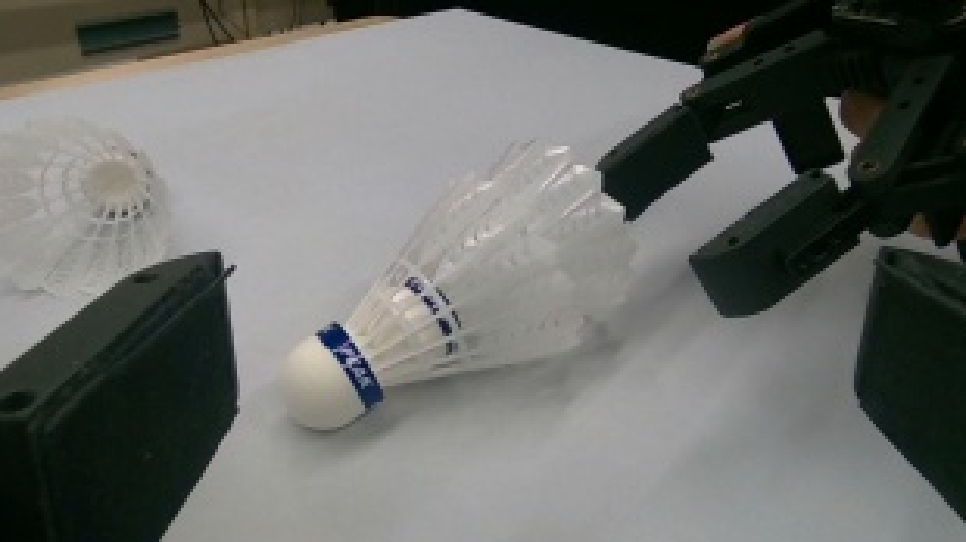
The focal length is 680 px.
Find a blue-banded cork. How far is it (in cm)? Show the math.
Pixel: (334, 375)
Endpoints: (288, 407), (365, 355)
Span in pixels = sqrt((365 - 288)^2 + (407 - 355)^2) = 93 px
True span: about 2.7 cm
Depth = focal length * true span / span in pixels = 680 * 2.7 / 93 = 19.7 cm
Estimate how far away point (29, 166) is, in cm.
24.1
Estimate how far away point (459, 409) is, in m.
0.21
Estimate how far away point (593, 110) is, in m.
0.43
